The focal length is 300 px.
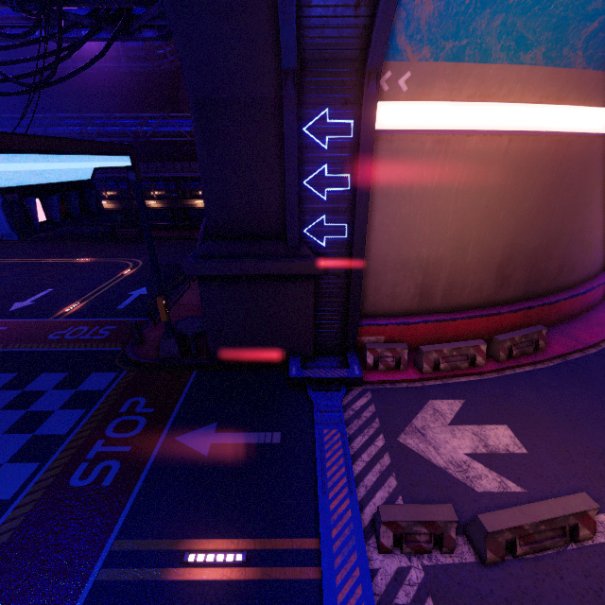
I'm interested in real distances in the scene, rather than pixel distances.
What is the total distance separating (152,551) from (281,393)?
5001 millimetres

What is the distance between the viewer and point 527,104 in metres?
9.62

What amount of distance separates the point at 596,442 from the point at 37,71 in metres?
19.8

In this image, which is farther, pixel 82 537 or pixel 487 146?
pixel 487 146

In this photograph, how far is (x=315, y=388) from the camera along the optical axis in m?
9.96

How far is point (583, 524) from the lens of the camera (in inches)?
236

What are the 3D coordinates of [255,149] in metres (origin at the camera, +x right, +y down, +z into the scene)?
(-1.36, -4.43, 8.78)

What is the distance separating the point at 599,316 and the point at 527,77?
478 inches

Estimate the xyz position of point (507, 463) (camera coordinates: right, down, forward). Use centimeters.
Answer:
(520, 409, 768)

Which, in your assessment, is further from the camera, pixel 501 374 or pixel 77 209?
pixel 501 374

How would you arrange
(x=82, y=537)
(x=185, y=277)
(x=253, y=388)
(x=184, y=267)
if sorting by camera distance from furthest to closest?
1. (x=185, y=277)
2. (x=253, y=388)
3. (x=184, y=267)
4. (x=82, y=537)

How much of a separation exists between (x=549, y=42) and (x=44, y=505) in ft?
55.0

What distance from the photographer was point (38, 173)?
568 centimetres

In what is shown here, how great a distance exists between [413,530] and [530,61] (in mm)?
11918

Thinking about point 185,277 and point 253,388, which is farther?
point 185,277

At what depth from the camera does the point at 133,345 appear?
12.3 metres

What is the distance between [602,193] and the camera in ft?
40.6

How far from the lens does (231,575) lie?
18.5ft

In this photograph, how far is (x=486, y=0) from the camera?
22.5 feet

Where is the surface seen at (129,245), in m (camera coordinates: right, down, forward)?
(-15.78, -5.23, 27.67)

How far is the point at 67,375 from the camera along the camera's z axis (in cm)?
1092

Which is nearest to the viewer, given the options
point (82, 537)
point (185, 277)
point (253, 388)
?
point (82, 537)

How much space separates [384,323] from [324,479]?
597cm
